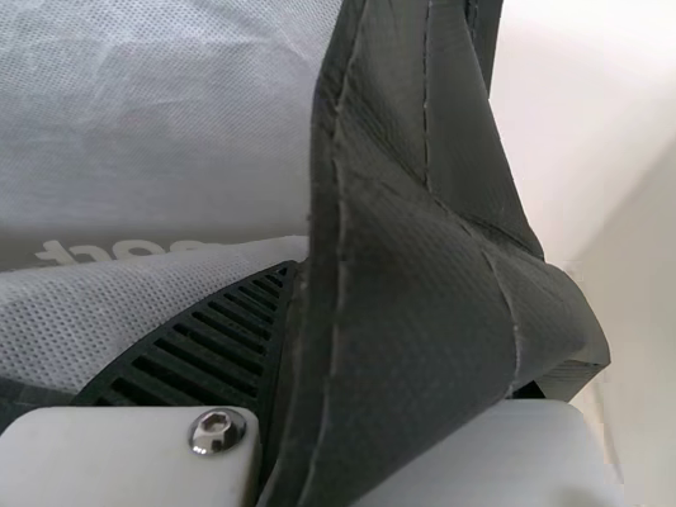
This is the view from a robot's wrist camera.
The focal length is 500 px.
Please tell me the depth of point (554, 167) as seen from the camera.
42 centimetres.
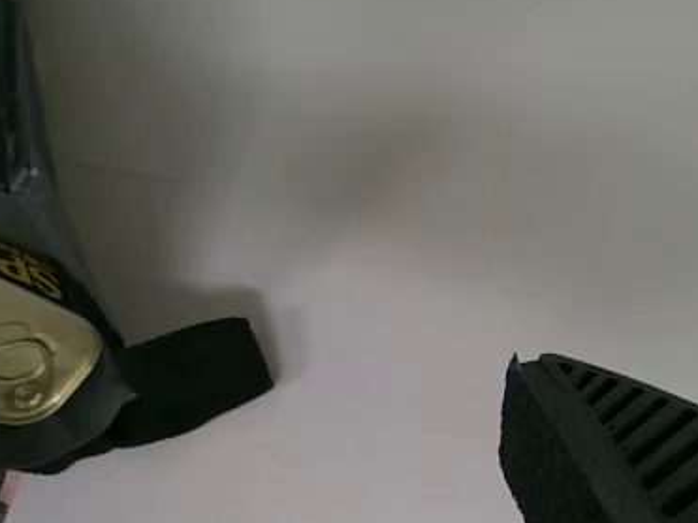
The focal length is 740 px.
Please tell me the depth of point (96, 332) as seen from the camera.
27 centimetres.
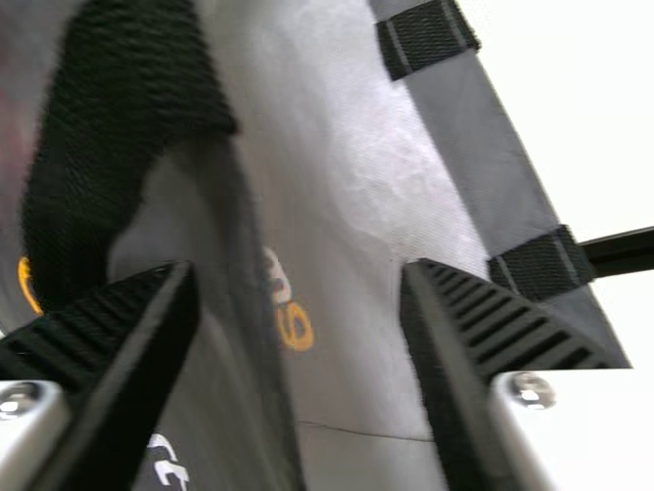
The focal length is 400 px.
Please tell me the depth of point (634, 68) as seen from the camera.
38 centimetres.
